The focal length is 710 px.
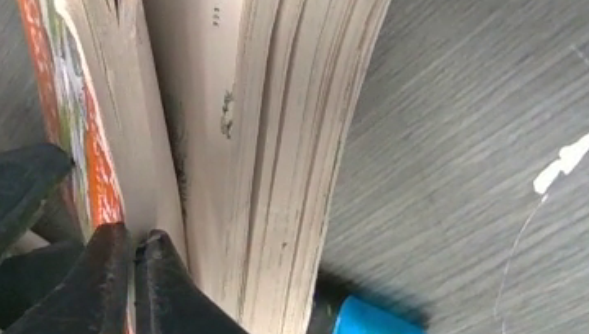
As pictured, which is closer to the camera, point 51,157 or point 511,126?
point 51,157

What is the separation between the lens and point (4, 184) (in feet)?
0.712

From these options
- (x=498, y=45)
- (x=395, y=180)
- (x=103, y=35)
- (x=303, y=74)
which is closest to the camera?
(x=103, y=35)

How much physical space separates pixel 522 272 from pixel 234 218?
14.5cm

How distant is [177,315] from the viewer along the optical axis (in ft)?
0.304

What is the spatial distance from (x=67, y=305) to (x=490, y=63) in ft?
0.628

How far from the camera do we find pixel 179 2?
0.497 feet

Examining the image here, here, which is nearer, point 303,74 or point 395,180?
point 303,74

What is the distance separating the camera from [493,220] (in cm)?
27.2

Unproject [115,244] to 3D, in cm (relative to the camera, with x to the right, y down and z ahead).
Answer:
(-3.2, 1.4, 12.4)

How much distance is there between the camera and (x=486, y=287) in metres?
0.283

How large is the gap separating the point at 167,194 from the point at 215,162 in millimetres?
14

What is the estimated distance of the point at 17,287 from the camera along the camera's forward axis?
30.1 centimetres

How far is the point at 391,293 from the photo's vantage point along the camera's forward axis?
0.985 ft

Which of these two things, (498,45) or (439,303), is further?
(439,303)

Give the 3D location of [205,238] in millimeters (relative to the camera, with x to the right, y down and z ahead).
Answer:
(-21, 17, 164)

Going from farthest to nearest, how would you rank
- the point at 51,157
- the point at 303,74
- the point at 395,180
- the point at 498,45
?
the point at 395,180, the point at 498,45, the point at 51,157, the point at 303,74

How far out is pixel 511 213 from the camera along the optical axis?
0.880ft

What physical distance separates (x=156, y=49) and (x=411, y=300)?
7.06 inches

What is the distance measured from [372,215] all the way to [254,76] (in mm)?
147

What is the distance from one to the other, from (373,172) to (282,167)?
117 millimetres

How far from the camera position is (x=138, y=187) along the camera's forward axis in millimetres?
141

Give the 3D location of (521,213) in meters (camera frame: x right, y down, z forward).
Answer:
(0.076, 0.016, 0.267)
